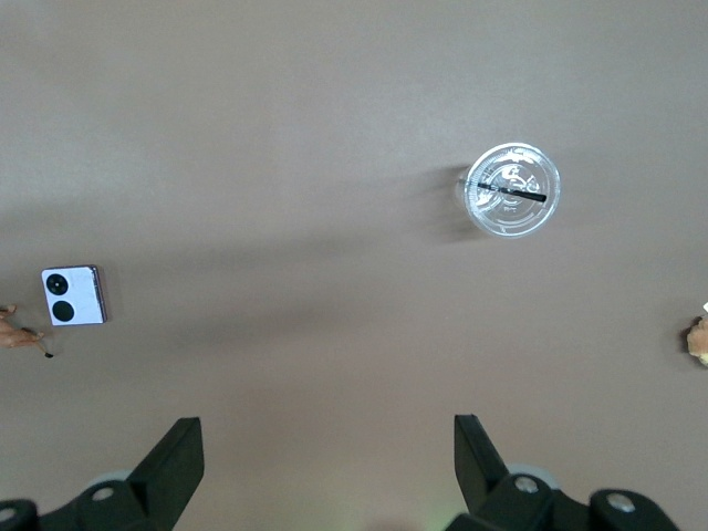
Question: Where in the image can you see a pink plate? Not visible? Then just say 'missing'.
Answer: missing

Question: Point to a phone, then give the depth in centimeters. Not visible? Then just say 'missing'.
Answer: (x=72, y=295), 61 cm

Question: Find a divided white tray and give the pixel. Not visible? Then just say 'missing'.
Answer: missing

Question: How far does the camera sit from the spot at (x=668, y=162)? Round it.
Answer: ~56 cm

